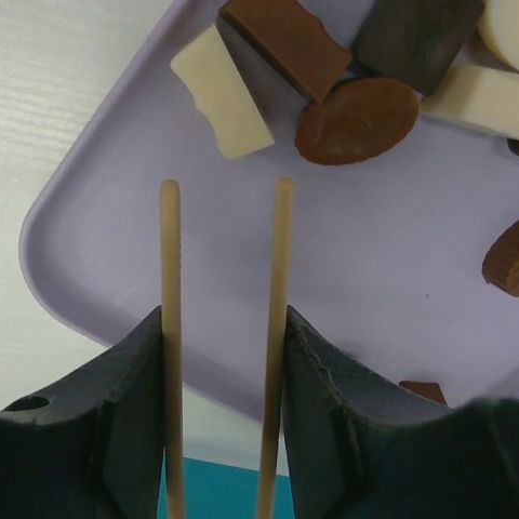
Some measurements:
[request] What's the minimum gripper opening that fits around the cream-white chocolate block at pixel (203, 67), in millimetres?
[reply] Around 14 millimetres, I'd say.
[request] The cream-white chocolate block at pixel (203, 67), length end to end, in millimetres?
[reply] Around 33 millimetres, longest side.
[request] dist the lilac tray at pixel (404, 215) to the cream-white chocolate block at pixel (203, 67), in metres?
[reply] 0.095 metres
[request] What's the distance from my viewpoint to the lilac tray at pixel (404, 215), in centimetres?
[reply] The camera is 17.4 centimetres from the lilac tray at pixel (404, 215).
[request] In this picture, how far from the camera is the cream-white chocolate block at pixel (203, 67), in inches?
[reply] Approximately 4.9 inches.
